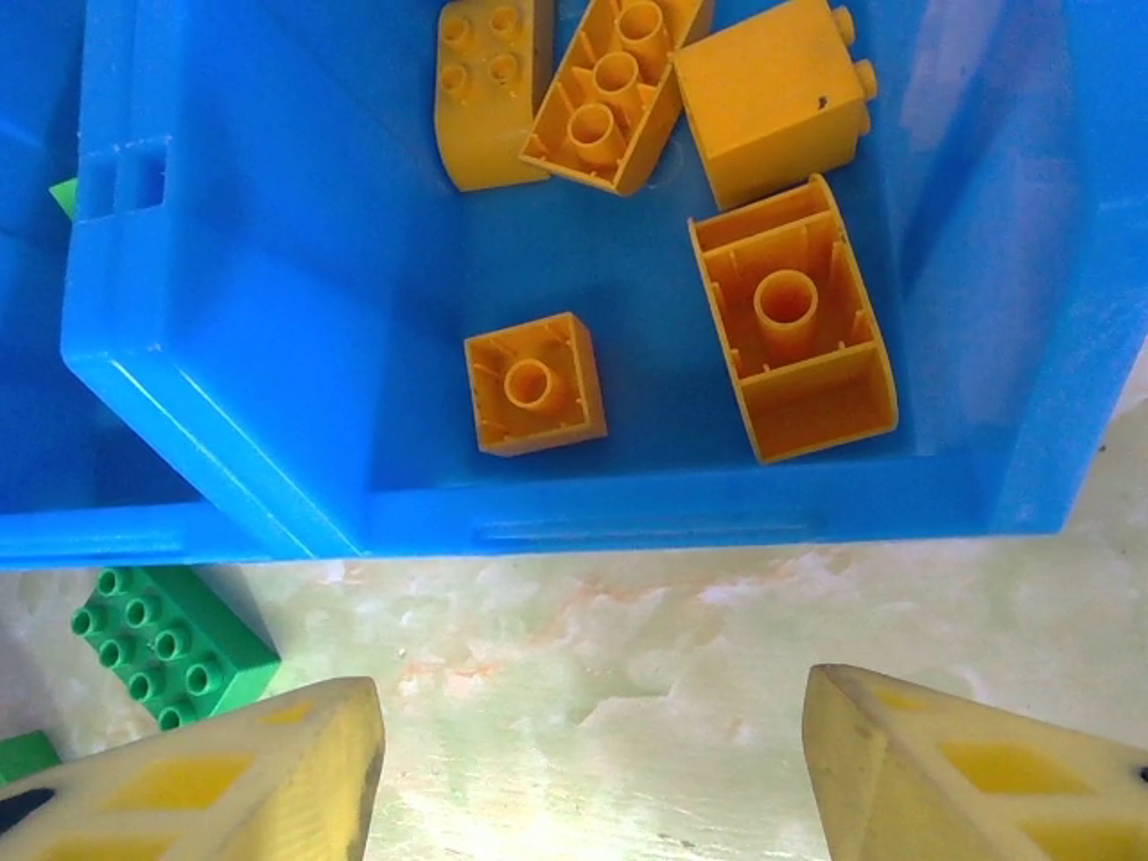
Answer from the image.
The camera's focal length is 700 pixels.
Query: If this photo were rotated a quarter turn counterclockwise, would the small square orange brick seen at [535, 393] end up below or above the green lego seen at [189, 662]?
(A) above
(B) below
Result: A
Query: To put a marker next to the small square orange brick seen at [535, 393] on the side nearest the orange lego seen at [808, 359], should it go on the left or right of the small square orange brick seen at [535, 393] in the photo?
(A) left
(B) right
Result: B
Query: In a left-right flipped copy of this picture, which side would the orange lego seen at [808, 359] be on relative to the green lego seen at [189, 662], right or left?
(A) left
(B) right
Result: A
Query: Treating the image as a 2D array with row 0 at the bottom, is the green lego seen at [189, 662] in a lower-numbered row than the orange lego seen at [808, 359]?
(A) no
(B) yes
Result: B
